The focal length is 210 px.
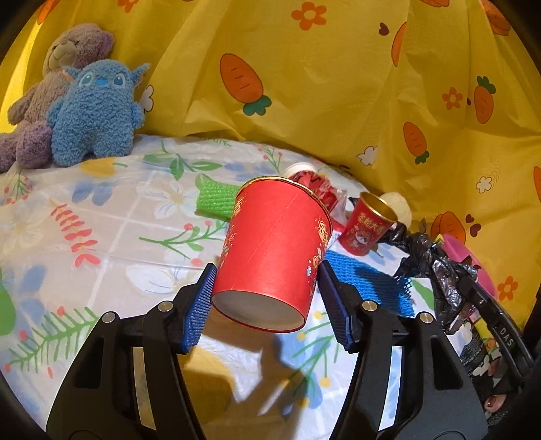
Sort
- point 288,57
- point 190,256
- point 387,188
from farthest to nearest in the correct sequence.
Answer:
1. point 387,188
2. point 288,57
3. point 190,256

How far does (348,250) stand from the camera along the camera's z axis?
30.4 centimetres

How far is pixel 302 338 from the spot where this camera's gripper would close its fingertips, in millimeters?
96

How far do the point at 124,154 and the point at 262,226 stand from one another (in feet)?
1.076

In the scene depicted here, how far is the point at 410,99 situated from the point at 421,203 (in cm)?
39.7

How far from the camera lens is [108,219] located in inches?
7.55

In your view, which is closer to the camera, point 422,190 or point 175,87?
point 175,87

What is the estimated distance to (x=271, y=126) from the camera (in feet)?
1.510

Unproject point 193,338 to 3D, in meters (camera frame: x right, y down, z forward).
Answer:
(-0.031, 0.051, 0.070)

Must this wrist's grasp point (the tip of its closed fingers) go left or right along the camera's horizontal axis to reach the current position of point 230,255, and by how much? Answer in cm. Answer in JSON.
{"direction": "left", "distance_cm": 1.8}

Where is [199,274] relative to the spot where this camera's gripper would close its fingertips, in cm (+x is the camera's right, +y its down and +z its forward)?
(-6.7, 2.3, 6.0)

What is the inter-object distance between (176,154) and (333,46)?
38.8 cm

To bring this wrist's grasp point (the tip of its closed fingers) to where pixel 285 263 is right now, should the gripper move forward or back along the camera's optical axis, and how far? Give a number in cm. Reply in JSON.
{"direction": "back", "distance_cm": 3.3}

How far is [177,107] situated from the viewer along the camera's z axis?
320 mm

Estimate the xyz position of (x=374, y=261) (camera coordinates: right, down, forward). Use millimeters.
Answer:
(179, 76, 308)

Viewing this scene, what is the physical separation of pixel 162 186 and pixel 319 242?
0.808ft

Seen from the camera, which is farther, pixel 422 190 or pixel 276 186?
pixel 422 190

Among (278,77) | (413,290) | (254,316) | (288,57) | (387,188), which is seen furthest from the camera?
(387,188)

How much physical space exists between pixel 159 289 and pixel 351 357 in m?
0.201

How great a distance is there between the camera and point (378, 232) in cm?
26.6

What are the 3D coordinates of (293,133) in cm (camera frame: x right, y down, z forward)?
(6.3, -19.6, 46.4)

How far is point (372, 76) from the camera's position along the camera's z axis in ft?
1.049

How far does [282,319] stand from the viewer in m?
0.098

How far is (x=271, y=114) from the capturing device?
0.445 metres

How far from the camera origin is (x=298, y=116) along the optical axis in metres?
0.432

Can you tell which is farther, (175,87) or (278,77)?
(278,77)

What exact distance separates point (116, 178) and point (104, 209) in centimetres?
6.6
